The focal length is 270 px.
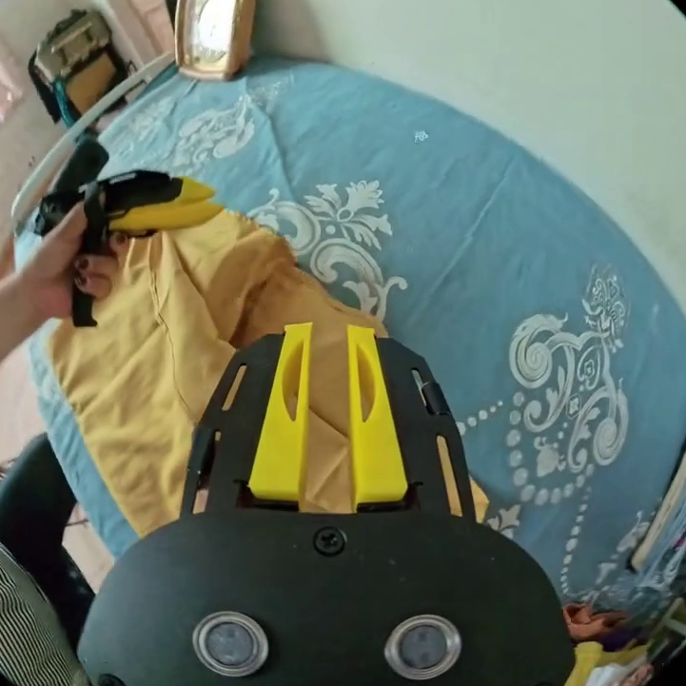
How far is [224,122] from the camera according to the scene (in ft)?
1.44

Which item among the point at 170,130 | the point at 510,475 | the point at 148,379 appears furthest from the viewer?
the point at 170,130

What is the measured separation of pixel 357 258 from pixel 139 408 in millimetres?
372

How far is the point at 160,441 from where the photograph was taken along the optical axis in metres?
0.30

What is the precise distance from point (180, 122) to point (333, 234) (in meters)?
0.59

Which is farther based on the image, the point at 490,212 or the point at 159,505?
the point at 490,212

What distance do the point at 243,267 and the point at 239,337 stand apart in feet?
0.29

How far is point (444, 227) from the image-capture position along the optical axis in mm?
336

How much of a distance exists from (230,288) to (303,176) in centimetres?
22.1

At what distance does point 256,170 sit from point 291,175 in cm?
7.1

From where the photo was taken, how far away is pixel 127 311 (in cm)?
34.4

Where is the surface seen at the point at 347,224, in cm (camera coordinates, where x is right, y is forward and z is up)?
(0.7, 35.0, 16.4)

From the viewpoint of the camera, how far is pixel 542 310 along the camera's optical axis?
0.30m

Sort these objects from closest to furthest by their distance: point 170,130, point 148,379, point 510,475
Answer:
point 510,475
point 148,379
point 170,130

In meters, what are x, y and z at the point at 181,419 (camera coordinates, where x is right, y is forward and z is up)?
(-0.210, 0.303, -0.100)

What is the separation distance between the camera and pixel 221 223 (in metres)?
0.36

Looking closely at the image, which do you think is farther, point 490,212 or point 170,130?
point 170,130

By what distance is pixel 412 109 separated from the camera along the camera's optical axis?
389mm

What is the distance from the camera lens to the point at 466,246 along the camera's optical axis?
1.075ft

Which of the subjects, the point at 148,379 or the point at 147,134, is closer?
the point at 148,379

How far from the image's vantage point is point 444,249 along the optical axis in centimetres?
33.0

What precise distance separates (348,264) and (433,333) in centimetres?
13.8

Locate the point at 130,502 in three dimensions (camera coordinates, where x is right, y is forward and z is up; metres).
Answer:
(-0.308, 0.274, -0.237)
